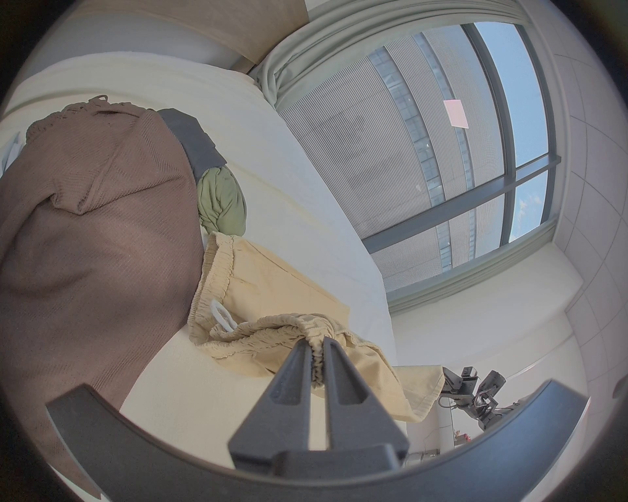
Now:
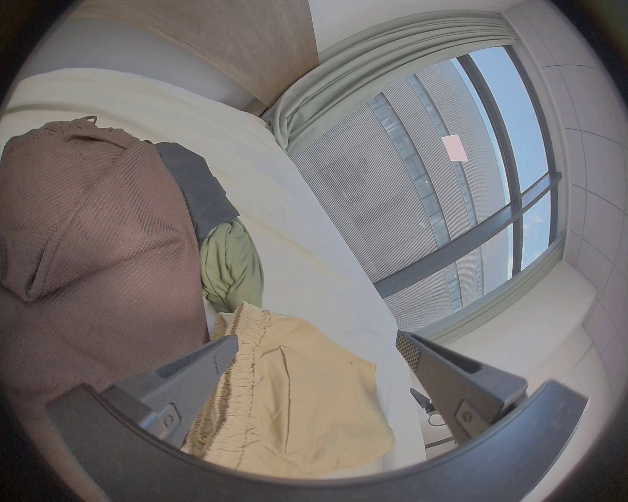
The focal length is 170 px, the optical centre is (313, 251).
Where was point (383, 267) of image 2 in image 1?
[375, 225]
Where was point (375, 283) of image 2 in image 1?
[363, 239]
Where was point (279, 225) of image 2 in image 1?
[263, 174]
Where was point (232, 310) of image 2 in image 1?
[219, 231]
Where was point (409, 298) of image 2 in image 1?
[396, 255]
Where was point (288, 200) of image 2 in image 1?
[274, 153]
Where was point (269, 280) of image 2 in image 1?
[252, 216]
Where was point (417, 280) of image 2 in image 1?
[403, 238]
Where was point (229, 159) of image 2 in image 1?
[217, 117]
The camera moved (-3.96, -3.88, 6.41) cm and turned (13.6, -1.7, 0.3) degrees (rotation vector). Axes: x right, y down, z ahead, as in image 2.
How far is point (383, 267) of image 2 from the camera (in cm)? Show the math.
Same point in image 1: (375, 225)
Lens distortion: small
Corrected for the turn = (375, 225) rotated by (-13.6, 1.7, -0.3) degrees = (380, 265)
Parallax in x = 380 - 383 = -3 px, too small to triangulate
Depth by eye: about 142.1 cm
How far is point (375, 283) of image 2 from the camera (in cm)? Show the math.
Same point in image 1: (363, 239)
Lens distortion: small
Corrected for the turn = (363, 239) rotated by (-13.6, 1.7, -0.3) degrees = (369, 279)
Parallax in x = 369 - 375 = -6 px, too small to triangulate
Depth by eye: about 150.0 cm
